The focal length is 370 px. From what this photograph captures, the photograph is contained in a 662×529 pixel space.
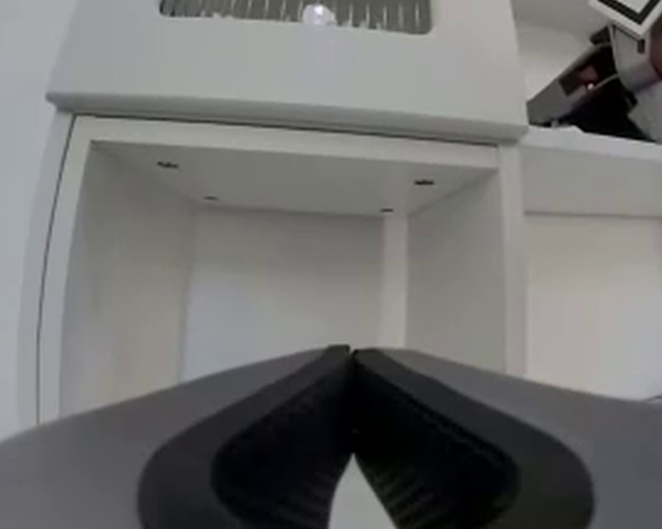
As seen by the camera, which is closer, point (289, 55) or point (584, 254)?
point (289, 55)

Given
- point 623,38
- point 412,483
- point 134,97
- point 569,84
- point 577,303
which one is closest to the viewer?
point 412,483

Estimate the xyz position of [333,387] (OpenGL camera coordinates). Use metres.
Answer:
(0.001, -0.035, -0.107)

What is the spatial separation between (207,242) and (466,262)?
1.000 ft

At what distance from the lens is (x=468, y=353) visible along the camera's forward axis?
0.264 meters

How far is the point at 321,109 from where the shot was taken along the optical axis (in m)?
0.193

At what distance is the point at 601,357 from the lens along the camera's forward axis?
1.557 ft

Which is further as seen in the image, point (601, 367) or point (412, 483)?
point (601, 367)

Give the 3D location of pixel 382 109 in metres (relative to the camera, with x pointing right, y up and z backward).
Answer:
(0.029, 0.086, -0.193)

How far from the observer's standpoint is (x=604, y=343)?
1.560 ft

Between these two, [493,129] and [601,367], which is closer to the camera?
[493,129]

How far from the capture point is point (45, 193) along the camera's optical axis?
0.639ft

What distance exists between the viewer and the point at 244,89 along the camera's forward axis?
188 mm

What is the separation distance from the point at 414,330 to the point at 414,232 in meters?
0.111

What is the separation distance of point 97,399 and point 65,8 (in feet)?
1.891

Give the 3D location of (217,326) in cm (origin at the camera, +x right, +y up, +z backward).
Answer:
(-13.4, -7.6, -44.4)

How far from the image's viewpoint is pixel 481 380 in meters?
0.094

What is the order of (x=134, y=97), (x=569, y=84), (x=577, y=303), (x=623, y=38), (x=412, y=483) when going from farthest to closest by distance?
1. (x=577, y=303)
2. (x=569, y=84)
3. (x=623, y=38)
4. (x=134, y=97)
5. (x=412, y=483)

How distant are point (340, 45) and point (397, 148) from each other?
7.1 centimetres

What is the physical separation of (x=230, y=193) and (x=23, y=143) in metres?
0.355

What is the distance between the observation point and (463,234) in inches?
10.86

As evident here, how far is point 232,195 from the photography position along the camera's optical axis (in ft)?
1.167

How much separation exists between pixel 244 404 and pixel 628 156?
0.302m
